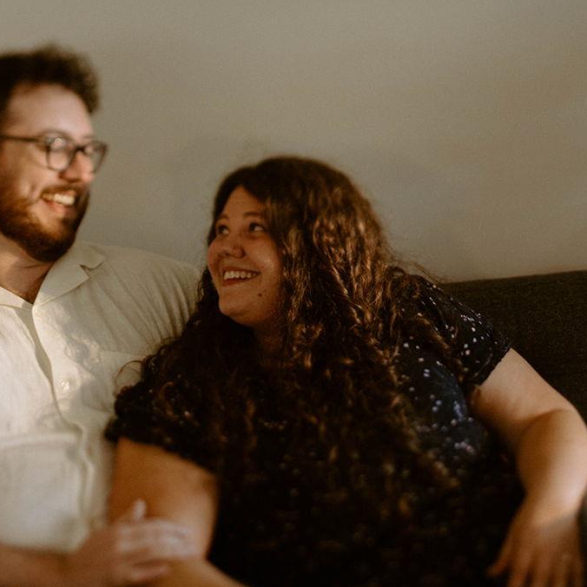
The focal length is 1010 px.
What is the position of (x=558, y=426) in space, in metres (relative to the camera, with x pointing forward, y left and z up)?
(1.32, -0.33, -0.17)

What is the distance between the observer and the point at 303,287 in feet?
4.09

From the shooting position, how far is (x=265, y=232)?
1.26 m

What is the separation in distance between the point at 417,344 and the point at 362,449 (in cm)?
17

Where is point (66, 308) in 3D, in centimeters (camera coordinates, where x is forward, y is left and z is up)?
(127, 29, -2)

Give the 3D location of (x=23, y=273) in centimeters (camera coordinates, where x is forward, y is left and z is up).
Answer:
(127, 35, 3)

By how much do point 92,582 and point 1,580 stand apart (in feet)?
0.34

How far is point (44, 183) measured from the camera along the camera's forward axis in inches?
49.1

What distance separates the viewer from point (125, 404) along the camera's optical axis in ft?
3.95

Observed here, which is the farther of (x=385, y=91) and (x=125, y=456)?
(x=385, y=91)

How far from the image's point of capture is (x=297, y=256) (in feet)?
4.11

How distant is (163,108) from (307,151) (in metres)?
0.20

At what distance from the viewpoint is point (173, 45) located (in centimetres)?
137

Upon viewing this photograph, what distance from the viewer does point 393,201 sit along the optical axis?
1.45 m

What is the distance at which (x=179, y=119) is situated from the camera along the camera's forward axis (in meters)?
1.37

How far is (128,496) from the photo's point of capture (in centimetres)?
115

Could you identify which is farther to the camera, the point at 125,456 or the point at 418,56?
the point at 418,56

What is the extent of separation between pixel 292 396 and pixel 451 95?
523mm

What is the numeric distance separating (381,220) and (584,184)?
1.07ft

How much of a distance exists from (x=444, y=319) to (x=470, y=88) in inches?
14.2
